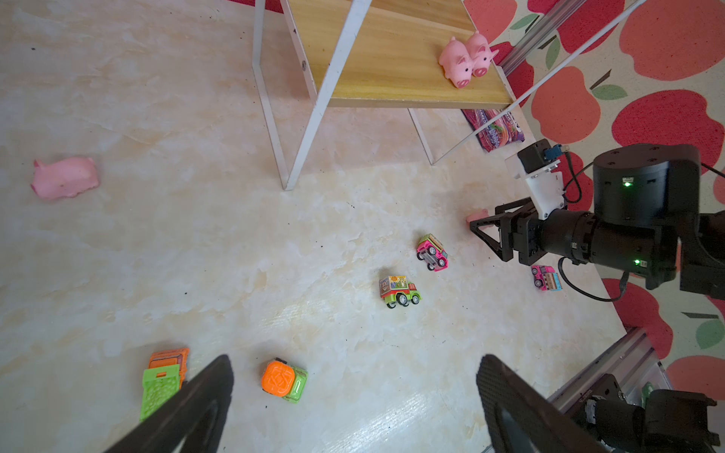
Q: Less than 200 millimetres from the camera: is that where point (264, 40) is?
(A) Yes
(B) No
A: (B)
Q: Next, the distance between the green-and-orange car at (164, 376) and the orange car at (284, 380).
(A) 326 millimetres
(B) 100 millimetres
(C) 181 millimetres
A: (B)
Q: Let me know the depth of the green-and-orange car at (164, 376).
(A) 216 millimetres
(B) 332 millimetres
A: (A)
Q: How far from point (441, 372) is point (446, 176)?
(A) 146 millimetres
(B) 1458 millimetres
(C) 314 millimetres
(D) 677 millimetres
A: (C)
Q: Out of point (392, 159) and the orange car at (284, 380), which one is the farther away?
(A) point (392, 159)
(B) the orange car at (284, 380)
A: (A)
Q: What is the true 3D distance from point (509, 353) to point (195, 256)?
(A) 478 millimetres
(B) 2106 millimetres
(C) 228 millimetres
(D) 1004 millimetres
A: (A)
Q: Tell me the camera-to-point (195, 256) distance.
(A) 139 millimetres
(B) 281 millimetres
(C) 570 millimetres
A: (B)
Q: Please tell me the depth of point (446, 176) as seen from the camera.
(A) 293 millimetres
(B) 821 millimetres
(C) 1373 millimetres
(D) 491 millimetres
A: (D)
